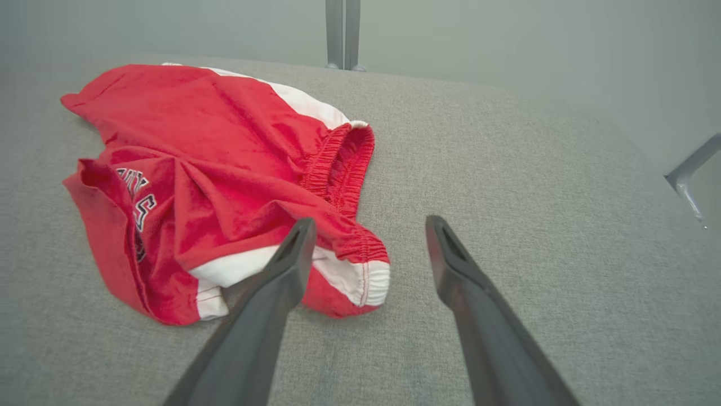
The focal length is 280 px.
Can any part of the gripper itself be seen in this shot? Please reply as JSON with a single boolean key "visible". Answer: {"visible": true}
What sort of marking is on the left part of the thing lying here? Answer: white lettering with dark outlines
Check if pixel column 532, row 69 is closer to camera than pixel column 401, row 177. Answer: no
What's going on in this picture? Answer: A crumpled red and white garment lies on a grey surface, with two dark gripper fingers reaching in from the bottom of the view.
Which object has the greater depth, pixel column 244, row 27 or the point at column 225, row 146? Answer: pixel column 244, row 27
